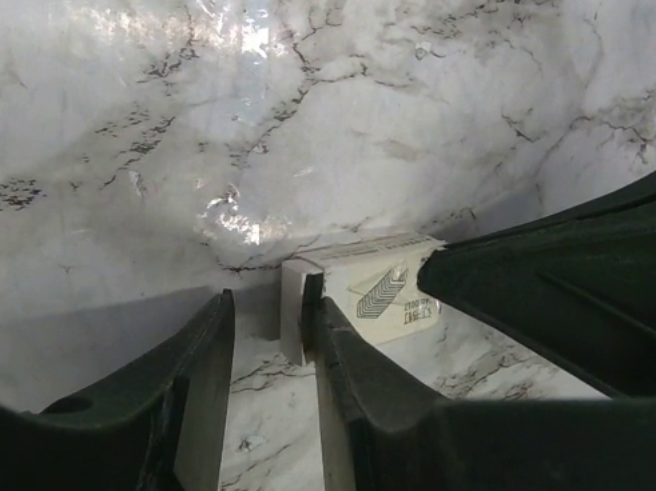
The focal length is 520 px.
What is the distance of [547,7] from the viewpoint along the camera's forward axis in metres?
0.204

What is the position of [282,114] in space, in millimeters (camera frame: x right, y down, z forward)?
(-13, -37, 147)

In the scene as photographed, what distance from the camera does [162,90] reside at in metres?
0.125

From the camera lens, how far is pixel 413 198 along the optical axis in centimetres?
18.7

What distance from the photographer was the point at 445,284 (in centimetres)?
17.5

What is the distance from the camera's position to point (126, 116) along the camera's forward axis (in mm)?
122

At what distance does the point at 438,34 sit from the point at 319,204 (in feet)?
0.231

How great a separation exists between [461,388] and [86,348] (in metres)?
0.166

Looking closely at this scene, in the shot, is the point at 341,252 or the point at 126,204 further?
the point at 341,252

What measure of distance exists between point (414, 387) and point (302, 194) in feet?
0.282

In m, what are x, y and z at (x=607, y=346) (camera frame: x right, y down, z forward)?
(0.087, 0.031, 0.167)

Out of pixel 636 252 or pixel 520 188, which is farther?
pixel 520 188

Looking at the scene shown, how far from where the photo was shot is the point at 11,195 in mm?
111

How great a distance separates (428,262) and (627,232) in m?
0.058

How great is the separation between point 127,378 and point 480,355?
185mm

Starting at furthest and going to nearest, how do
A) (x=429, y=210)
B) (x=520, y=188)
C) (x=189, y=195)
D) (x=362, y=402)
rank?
(x=520, y=188), (x=429, y=210), (x=189, y=195), (x=362, y=402)

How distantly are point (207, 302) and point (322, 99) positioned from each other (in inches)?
2.66

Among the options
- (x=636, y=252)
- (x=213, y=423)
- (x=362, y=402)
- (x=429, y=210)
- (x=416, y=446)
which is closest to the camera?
(x=416, y=446)

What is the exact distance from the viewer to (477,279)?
172 millimetres

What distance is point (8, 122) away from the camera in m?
0.107

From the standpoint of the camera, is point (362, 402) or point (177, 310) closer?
point (362, 402)

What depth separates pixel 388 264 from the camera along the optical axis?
0.539 feet

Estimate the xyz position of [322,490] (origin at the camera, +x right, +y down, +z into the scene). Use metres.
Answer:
(-0.002, 0.093, 0.199)
